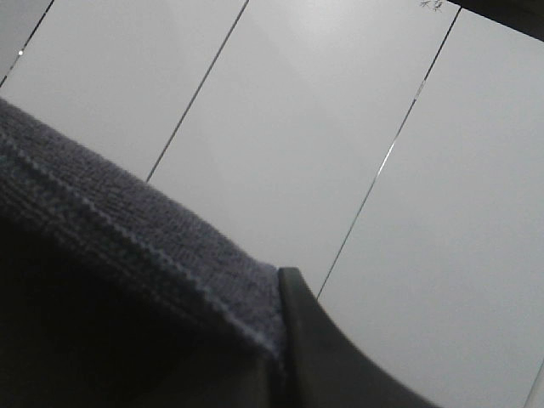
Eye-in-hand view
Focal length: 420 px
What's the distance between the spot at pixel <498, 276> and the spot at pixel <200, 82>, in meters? 0.658 m
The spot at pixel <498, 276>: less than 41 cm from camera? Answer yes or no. no
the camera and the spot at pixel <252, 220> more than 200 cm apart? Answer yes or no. no
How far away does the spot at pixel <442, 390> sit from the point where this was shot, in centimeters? 75.2 cm
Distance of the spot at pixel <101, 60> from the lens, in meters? 0.854 m
